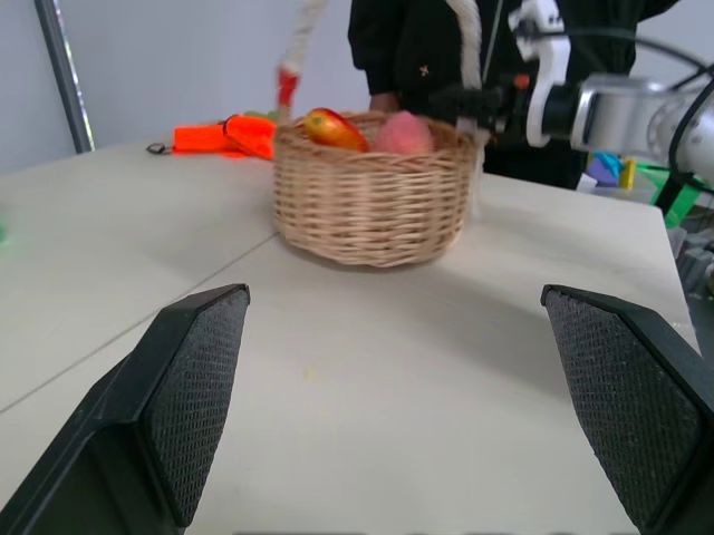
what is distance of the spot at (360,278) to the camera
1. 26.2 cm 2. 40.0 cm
2. 40.0 cm
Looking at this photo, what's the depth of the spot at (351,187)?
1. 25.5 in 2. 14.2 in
2. 14.2 in
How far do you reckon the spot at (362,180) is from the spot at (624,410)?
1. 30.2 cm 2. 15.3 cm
1. 30.2 cm
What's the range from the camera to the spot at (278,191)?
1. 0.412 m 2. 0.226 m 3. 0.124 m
1. 0.412 m
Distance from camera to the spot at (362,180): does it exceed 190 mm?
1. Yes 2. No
1. Yes
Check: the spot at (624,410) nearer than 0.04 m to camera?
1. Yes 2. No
2. No
